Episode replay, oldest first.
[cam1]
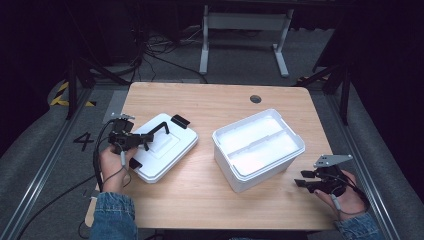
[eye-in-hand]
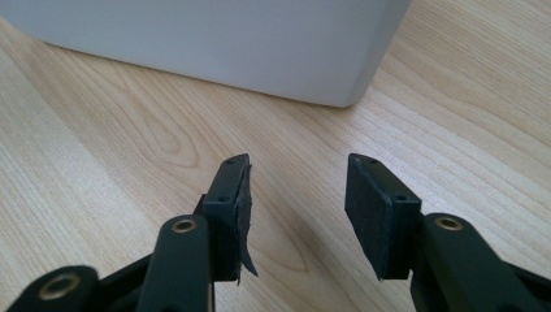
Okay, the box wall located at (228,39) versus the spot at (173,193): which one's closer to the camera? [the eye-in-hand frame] the box wall located at (228,39)
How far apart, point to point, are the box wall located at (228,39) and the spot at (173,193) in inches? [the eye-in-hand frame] 3.1 in
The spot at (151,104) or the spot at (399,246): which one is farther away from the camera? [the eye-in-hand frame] the spot at (151,104)
